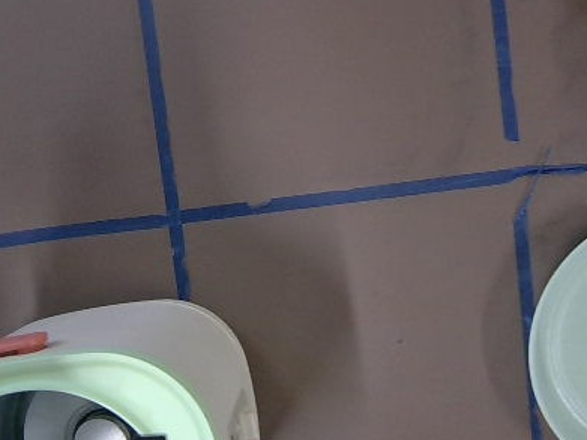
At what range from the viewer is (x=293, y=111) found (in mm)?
495

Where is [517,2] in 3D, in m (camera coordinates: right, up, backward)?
(0.156, 0.152, -0.470)

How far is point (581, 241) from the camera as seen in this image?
48.8 cm

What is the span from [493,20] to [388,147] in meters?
0.115

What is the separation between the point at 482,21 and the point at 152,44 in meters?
0.234

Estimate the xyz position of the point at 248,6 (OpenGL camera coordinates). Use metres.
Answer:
(-0.032, 0.151, -0.488)

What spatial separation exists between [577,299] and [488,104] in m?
0.152

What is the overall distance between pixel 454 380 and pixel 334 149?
192 millimetres

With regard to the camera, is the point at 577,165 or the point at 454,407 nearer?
the point at 577,165

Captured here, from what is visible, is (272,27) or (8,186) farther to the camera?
(8,186)

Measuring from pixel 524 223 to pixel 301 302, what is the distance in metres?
0.172

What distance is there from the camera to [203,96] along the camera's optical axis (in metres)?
0.499

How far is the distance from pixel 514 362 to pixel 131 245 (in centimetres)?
29.4

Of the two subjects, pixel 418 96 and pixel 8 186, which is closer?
pixel 418 96

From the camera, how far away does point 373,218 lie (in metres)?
0.500

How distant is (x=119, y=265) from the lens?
52.2 cm

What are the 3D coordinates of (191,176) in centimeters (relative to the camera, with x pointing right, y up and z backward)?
(-7.4, 3.2, -50.8)

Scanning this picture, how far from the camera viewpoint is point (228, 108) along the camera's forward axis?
49.9 cm

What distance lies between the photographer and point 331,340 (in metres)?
0.515

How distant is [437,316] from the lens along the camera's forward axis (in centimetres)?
50.6

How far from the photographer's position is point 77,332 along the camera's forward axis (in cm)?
42.1
